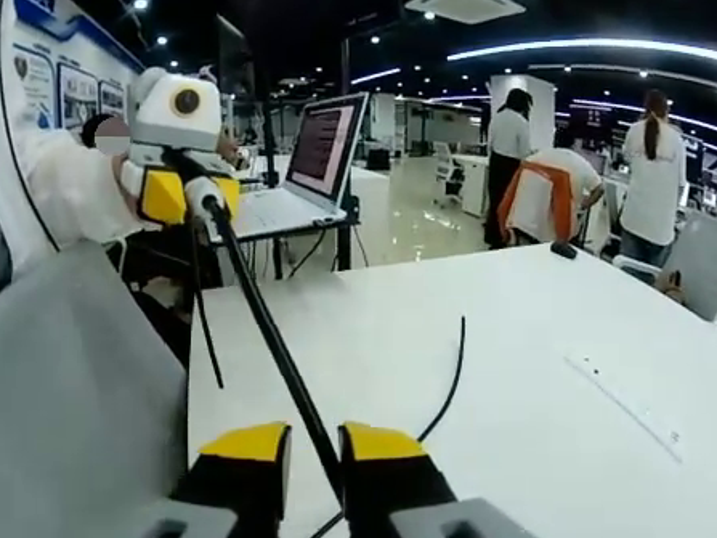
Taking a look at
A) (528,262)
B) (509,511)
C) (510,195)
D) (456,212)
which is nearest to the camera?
(509,511)

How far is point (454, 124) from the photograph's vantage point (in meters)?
5.346

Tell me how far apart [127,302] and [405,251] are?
2785 millimetres

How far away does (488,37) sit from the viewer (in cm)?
378.4

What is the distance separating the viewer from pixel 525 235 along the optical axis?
2.488 m

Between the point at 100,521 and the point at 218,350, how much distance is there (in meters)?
0.337

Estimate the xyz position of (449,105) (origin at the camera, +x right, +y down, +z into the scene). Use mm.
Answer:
(1658, -2834, 5259)

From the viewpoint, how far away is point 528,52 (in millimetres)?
4190

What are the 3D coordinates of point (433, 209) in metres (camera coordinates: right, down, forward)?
(1.032, -0.801, 4.460)

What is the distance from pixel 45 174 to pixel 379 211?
2.088 m

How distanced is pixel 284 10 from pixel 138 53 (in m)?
4.143

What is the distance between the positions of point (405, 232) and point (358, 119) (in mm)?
2958

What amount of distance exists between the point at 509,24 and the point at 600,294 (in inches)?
169.26

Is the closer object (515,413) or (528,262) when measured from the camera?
(515,413)

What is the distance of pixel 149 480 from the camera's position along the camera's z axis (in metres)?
0.249

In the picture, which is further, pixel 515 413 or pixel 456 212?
pixel 456 212

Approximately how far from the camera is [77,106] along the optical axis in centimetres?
180.9

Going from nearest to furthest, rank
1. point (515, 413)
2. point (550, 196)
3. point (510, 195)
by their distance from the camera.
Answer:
point (515, 413) → point (550, 196) → point (510, 195)

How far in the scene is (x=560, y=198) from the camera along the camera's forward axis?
2.221 m

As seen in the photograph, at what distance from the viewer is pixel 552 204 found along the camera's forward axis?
2285mm

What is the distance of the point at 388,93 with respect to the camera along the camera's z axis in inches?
201.48

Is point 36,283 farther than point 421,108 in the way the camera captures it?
No

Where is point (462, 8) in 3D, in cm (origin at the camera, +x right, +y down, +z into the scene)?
(119.6, -272.0, 265.7)
